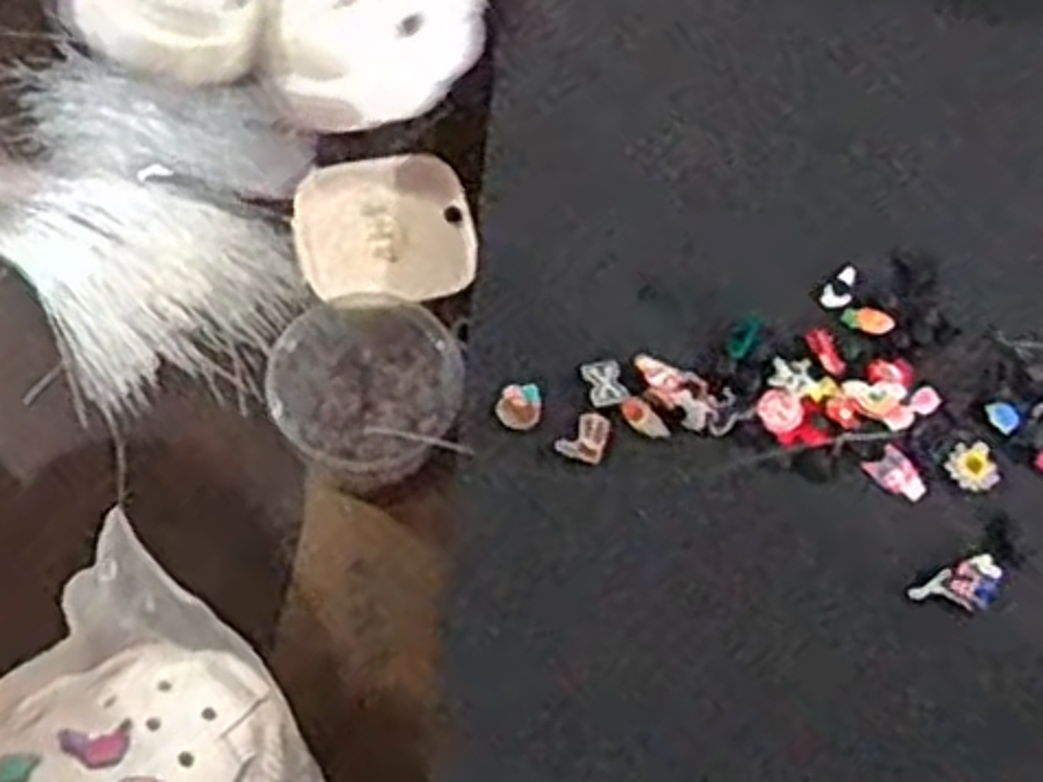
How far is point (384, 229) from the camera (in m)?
0.86
